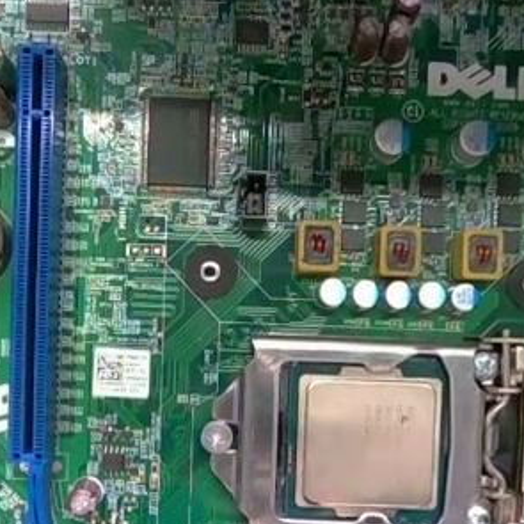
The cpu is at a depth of 16 cm.
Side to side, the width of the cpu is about 3 cm.
